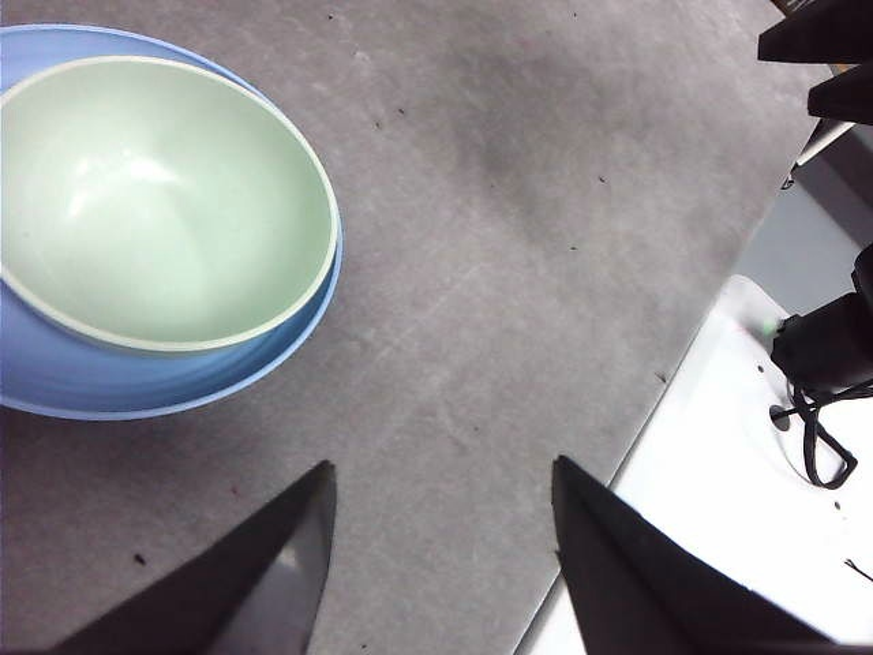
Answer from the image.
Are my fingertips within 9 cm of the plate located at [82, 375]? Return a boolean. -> false
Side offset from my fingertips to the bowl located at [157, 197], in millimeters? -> 137 mm left
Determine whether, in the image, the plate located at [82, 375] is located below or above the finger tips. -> above
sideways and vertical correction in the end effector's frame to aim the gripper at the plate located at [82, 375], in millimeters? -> 138 mm left, then 28 mm down
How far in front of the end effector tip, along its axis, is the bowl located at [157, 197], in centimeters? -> 19.2 cm
